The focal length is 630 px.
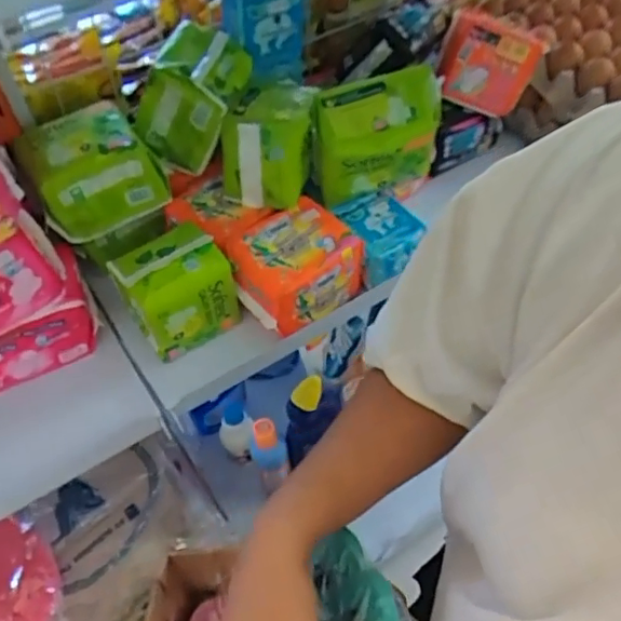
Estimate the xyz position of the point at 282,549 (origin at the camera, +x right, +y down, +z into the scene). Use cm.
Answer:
(-1.8, 15.3, 40.2)

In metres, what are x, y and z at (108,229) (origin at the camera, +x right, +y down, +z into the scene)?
(-0.207, -0.083, 0.647)

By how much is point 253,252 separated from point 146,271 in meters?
0.107

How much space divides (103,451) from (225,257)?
215 mm

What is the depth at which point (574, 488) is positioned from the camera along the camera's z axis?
0.294m

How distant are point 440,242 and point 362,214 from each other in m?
0.327

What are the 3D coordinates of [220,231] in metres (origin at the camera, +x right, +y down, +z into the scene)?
(-0.092, -0.080, 0.643)

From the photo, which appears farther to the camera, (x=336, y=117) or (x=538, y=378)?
(x=336, y=117)

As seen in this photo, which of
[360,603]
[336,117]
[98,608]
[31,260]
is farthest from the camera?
[98,608]

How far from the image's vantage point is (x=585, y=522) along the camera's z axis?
288 millimetres

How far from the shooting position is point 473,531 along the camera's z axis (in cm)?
38.1

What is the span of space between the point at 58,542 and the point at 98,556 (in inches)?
2.24

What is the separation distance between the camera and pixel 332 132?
2.025 feet

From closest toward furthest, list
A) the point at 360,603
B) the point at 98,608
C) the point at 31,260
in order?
the point at 360,603 → the point at 31,260 → the point at 98,608

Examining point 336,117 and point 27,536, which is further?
point 27,536

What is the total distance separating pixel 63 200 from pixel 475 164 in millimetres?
517

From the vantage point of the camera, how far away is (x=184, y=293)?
571 millimetres

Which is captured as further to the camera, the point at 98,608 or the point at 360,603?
the point at 98,608

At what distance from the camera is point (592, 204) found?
272mm

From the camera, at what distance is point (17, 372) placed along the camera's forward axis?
61.2cm

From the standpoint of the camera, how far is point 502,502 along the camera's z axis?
1.123 feet

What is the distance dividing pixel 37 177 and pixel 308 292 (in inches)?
10.63

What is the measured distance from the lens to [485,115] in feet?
2.574
